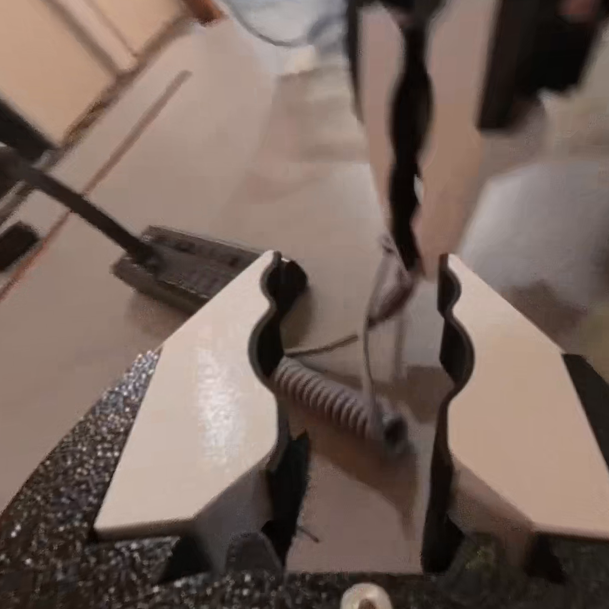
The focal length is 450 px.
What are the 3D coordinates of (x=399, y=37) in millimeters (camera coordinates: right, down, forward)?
(35, -94, 153)

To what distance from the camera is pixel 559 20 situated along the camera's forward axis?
0.382 feet

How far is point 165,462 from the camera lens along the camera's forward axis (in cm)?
7.4

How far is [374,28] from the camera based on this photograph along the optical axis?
163 millimetres

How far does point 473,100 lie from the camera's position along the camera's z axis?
130mm

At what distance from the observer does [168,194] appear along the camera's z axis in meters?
0.445

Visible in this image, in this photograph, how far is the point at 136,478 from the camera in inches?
2.84

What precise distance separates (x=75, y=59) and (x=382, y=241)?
4747mm

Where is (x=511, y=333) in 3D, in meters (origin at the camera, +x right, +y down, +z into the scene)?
(0.046, 0.006, 0.093)

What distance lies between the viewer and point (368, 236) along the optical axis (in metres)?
0.262

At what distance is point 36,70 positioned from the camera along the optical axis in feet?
12.651

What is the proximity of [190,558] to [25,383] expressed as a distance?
0.361 meters

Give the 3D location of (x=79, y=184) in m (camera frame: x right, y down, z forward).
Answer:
(-0.272, -0.152, 0.599)

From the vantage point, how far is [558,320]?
0.559 feet
